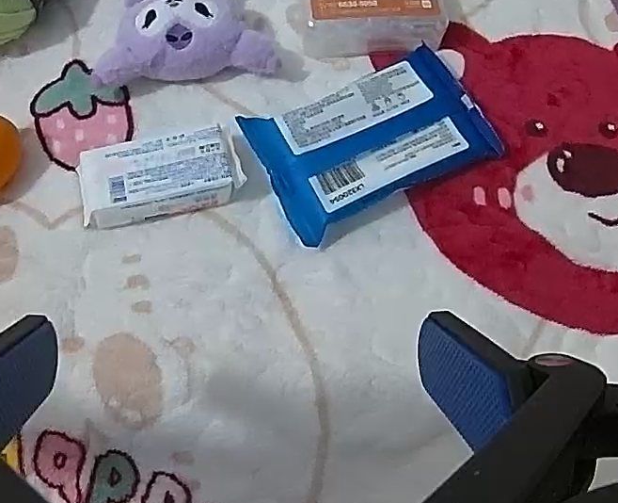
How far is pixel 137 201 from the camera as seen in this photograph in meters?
0.357

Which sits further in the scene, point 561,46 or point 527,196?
point 561,46

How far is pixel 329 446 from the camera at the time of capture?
1.048 feet

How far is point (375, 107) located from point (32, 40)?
0.231 metres

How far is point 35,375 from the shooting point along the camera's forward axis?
116 mm

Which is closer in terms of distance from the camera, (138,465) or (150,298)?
(138,465)

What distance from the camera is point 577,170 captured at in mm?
383

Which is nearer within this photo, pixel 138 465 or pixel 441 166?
pixel 138 465

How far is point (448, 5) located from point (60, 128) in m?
0.263

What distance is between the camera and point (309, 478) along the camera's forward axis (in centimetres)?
31.4

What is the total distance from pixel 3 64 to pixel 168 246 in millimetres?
179

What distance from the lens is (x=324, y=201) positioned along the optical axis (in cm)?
35.9

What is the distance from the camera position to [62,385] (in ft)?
1.054

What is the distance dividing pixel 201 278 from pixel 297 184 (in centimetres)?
6.9

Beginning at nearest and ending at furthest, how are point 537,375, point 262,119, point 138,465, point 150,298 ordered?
point 537,375, point 138,465, point 150,298, point 262,119

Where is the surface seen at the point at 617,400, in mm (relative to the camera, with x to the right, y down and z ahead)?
(44, 22, 92)

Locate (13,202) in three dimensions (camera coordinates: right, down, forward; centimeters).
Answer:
(-16.7, -2.5, 37.4)

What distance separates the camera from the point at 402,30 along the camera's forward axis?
16.29 inches

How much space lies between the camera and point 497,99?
409 millimetres

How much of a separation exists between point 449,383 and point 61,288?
0.888 feet

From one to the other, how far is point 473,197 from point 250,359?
0.495 feet

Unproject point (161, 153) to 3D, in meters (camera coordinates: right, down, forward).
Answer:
(-0.079, -0.052, 0.369)

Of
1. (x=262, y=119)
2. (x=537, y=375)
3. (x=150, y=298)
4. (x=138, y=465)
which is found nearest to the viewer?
(x=537, y=375)
